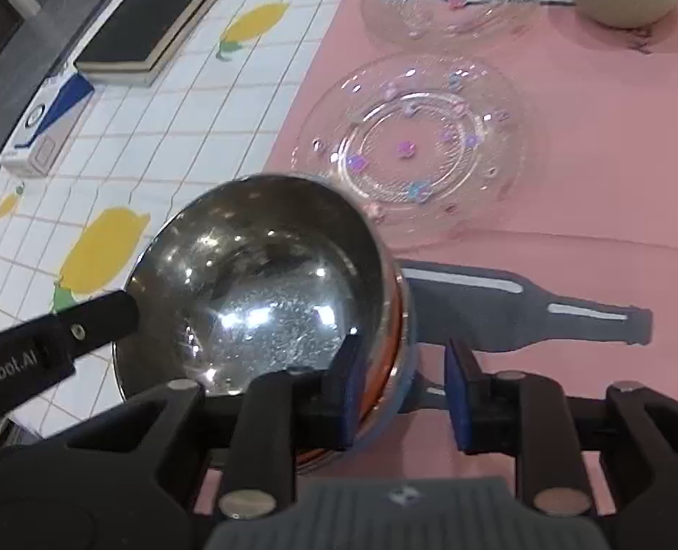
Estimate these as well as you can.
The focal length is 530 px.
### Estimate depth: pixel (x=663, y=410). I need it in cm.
7.6 cm.

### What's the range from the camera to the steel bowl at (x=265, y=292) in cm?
20.0 cm.

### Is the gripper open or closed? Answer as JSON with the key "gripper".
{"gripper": "open"}

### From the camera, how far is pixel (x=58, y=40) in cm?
175.3 cm.

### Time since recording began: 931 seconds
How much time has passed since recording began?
931 seconds have passed since recording began.

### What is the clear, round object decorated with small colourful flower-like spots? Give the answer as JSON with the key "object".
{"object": "plate"}

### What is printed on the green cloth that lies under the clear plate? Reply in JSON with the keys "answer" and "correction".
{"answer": "dark bottle shapes", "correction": "the cloth under the clear plate is pink, not green"}

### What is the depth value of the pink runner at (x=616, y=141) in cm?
28.1 cm.

